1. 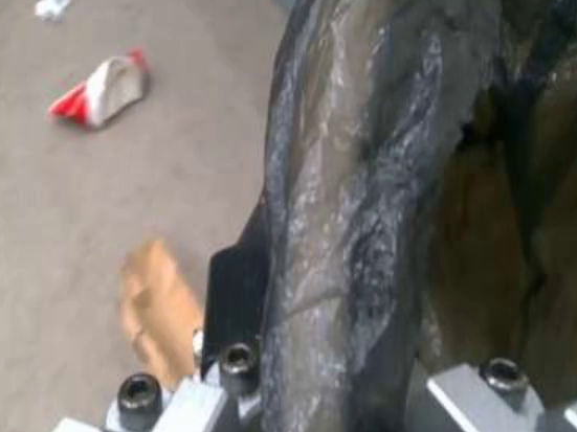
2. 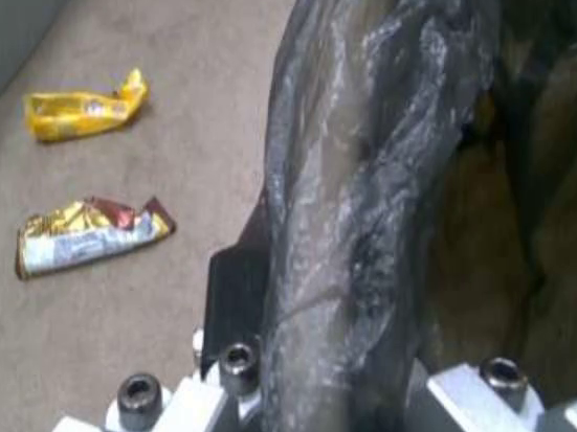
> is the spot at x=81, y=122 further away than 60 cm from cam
yes
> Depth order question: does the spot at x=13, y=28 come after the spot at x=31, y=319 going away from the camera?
yes
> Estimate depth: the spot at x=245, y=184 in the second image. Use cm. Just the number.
69.4
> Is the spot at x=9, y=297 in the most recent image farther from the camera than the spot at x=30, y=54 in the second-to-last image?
no
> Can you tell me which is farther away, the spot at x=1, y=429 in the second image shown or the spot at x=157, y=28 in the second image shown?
spot at x=157, y=28 in the second image shown
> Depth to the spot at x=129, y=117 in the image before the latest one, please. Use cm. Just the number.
74.6
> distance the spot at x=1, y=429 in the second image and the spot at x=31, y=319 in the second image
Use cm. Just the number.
10.4
